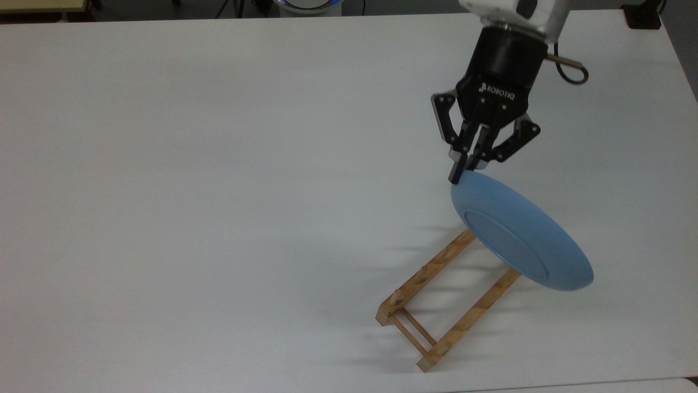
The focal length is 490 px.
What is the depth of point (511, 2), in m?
0.46
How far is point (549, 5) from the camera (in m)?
0.49
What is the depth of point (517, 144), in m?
0.56
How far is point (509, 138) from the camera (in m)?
0.56
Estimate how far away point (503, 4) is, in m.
0.46
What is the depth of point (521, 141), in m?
0.56
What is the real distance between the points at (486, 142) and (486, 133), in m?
0.01
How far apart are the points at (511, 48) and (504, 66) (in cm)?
2.0
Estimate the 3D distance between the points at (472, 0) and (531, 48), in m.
0.08
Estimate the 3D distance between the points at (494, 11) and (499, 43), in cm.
3.5
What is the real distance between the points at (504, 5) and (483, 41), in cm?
6.6
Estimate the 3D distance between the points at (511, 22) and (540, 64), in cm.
5.5
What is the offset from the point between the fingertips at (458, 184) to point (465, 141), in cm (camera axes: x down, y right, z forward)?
-4.9, 0.3, -2.4
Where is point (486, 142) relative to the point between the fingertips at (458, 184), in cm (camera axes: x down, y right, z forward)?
-4.7, 2.6, -2.4
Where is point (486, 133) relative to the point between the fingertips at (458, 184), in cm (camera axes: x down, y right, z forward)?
-5.8, 2.6, -2.5
